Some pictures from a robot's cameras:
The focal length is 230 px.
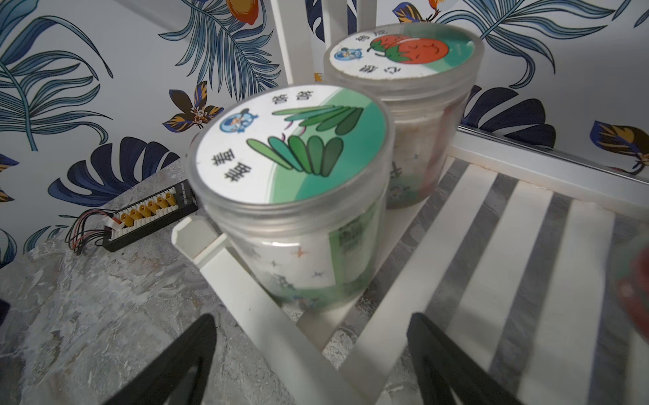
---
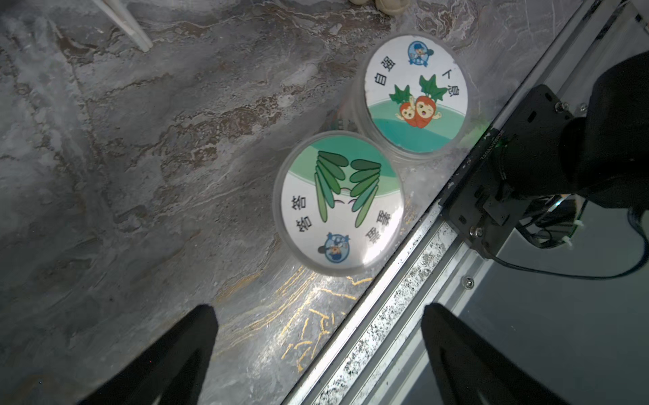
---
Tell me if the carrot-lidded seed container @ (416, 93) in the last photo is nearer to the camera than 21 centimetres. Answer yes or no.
Yes.

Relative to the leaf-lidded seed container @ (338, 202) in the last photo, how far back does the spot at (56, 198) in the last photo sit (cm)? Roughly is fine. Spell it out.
Five centimetres.

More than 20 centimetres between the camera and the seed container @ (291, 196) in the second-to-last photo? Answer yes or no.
No.

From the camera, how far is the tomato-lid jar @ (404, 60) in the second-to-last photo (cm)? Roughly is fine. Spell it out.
Twelve centimetres.

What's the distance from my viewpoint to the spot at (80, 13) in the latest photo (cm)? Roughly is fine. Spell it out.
Twenty centimetres.

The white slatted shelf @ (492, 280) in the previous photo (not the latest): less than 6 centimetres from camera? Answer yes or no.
No.

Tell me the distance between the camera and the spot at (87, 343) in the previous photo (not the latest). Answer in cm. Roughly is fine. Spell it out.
Twenty-six centimetres.

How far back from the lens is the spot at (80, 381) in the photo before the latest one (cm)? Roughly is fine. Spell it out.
Twenty-four centimetres.

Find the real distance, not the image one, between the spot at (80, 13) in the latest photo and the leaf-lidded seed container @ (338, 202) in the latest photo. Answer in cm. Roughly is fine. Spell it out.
Twenty-seven centimetres.

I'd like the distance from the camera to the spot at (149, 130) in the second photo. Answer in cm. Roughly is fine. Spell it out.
Twenty centimetres.

